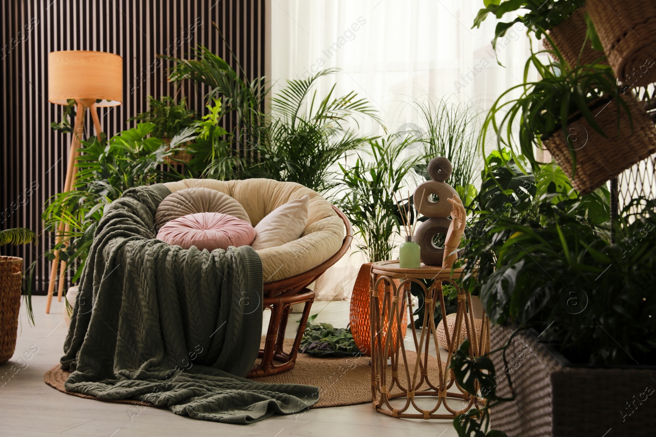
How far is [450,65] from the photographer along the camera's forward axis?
4.32 m

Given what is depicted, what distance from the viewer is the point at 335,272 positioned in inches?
175

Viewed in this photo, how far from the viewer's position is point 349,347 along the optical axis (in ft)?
9.07

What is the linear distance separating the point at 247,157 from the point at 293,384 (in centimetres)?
263

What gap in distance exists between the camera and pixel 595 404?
865 millimetres

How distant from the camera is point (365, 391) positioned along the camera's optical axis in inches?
84.4

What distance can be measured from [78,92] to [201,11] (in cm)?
141

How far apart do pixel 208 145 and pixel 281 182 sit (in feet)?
3.16

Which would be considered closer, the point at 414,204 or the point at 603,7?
the point at 603,7

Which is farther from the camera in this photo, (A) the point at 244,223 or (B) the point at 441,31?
(B) the point at 441,31

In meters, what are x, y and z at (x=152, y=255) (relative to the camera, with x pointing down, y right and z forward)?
(0.14, -0.67, 2.21)

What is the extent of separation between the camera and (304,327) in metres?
2.46

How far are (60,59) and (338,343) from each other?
2.59 m

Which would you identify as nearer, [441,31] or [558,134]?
[558,134]

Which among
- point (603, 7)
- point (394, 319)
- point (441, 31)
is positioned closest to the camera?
point (603, 7)

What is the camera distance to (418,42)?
4.36m

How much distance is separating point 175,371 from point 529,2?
1692 mm

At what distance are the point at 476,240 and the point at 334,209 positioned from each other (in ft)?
5.24

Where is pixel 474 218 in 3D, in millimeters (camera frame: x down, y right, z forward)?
(-1, 434, 1707)

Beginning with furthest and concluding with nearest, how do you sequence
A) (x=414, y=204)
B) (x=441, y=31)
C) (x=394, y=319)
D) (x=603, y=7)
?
(x=441, y=31) > (x=394, y=319) > (x=414, y=204) > (x=603, y=7)

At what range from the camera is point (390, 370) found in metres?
2.43

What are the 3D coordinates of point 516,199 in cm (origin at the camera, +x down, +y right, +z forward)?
(-7, 64, 195)

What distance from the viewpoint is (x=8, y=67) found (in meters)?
4.82
